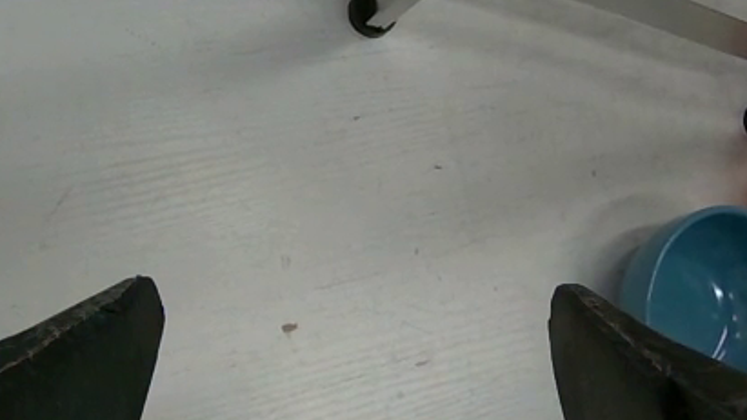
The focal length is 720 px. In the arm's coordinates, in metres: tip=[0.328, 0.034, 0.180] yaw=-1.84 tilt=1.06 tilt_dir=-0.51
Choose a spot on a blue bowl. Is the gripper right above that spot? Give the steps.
Blue bowl: at (715, 284)
Spot straight below the gripper: (215, 305)
Error right in the picture ~ 0.277 m
Error up in the picture ~ 0.012 m
Picture right, in the arm's axes = (cos(yaw), sin(yaw)) = (cos(-1.84), sin(-1.84)) = (-0.266, -0.964)
Picture up, in the arm's axes = (-sin(yaw), cos(yaw)) = (0.964, -0.266)
Move = error right * picture right + error up * picture up = 0.277 * (-0.266, -0.964) + 0.012 * (0.964, -0.266) = (-0.062, -0.270) m
Goal = tip + move = (0.328, 0.034) + (-0.062, -0.270) = (0.266, -0.236) m
Length of the move = sqrt((-0.062)**2 + (-0.270)**2) = 0.277 m
Lined up (within 0.02 m)? 0.277 >= 0.02, so no
